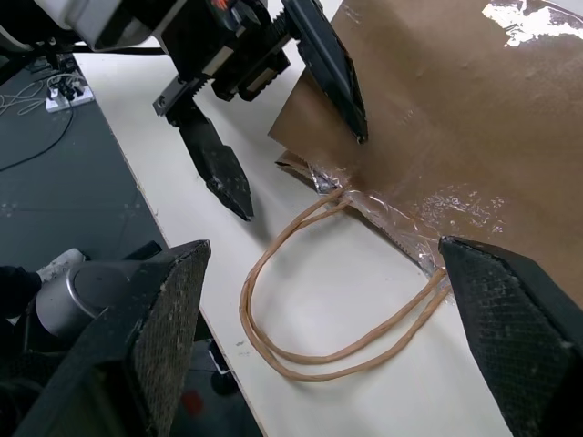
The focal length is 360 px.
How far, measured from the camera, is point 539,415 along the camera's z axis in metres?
0.06

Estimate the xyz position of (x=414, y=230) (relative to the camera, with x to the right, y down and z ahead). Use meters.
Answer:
(0.072, 0.006, 0.203)

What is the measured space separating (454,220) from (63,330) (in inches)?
12.83

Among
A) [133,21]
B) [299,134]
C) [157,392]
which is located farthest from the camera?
[299,134]

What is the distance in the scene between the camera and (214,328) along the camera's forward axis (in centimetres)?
20.4

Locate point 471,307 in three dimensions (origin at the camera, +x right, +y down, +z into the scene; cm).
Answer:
(4.4, 2.1, 8.6)

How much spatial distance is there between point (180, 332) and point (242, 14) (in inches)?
6.06

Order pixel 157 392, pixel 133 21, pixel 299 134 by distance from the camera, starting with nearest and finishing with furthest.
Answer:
pixel 157 392, pixel 133 21, pixel 299 134

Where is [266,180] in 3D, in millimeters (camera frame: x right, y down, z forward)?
(-14, -27, 250)

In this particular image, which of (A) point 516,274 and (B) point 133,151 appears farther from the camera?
(B) point 133,151

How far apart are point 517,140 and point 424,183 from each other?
0.05m

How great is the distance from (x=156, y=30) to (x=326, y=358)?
0.19 meters

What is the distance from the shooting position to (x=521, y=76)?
6.15 inches

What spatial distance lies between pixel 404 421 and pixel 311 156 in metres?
0.15

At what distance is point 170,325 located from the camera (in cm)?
7.3

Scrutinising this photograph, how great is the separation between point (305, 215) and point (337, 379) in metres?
0.09

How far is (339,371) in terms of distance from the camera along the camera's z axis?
7.21 inches

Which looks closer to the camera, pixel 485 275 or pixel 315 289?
pixel 485 275

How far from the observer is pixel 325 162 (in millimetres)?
219

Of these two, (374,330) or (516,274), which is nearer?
(516,274)

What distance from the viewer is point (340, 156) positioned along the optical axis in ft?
0.70

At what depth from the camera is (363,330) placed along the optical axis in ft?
0.63

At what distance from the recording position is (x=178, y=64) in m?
0.19
